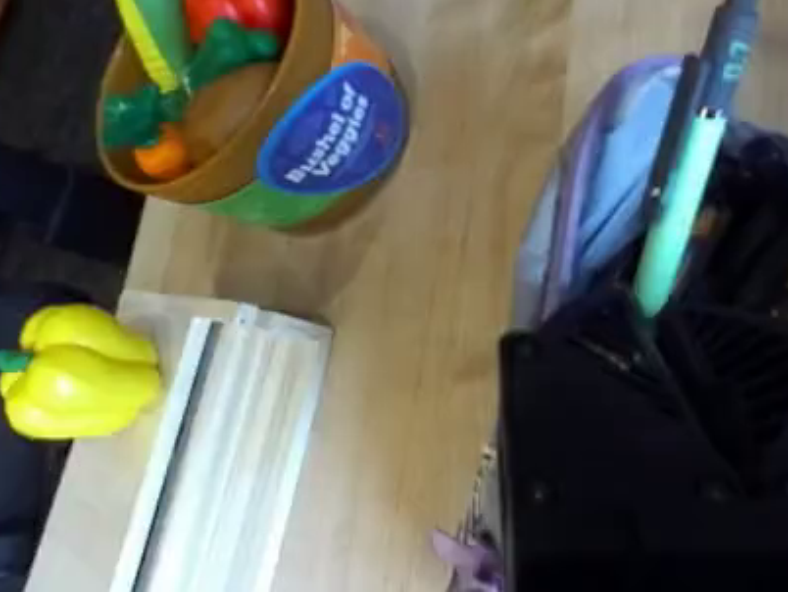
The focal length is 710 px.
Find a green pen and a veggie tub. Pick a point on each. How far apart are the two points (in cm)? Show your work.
Green pen: pixel (685, 181), depth: about 17.5 cm
Veggie tub: pixel (253, 102), depth: about 31.6 cm
Offset in the image plane: about 15.8 cm
Depth offset = 31.6 - 17.5 = 14.1 cm
Total distance = sqrt(offset in the image plane^2 + depth offset^2) = sqrt(15.8^2 + 14.1^2) = 21.2 cm
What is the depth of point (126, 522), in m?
0.32
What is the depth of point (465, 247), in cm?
35.3
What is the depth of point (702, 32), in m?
0.33
